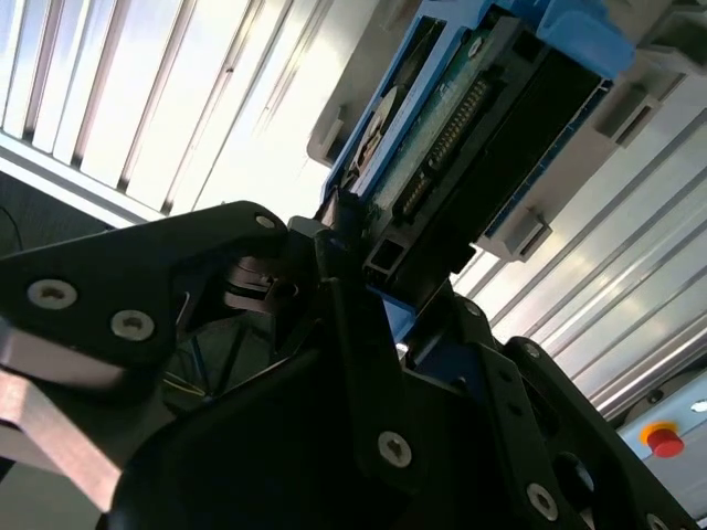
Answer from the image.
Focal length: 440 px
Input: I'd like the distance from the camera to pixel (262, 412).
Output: 2.8 inches.
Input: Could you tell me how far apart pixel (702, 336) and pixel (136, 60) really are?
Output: 22.3 inches.
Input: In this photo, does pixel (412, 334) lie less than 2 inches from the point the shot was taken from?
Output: No.
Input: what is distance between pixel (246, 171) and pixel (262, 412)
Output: 12.5 inches.
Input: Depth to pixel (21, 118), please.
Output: 13.6 inches.
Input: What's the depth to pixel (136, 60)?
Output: 12.6 inches.
